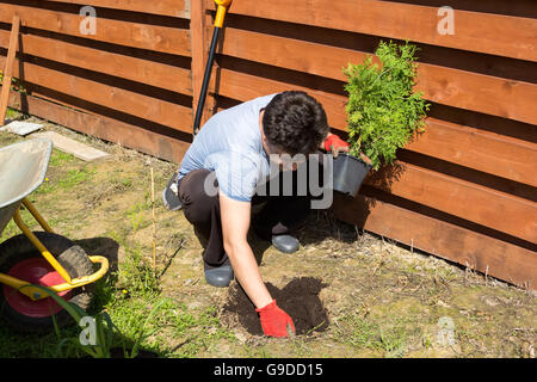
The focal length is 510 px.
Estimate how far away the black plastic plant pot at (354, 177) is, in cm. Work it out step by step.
Endpoints: (351, 155), (351, 196)
Physical size ≈ 24.3 cm
Size in the image = 196 - 155 = 41 px
Distance from the camera = focal length * physical size / size in the image = 510 * 24.3 / 41 = 302.3 cm
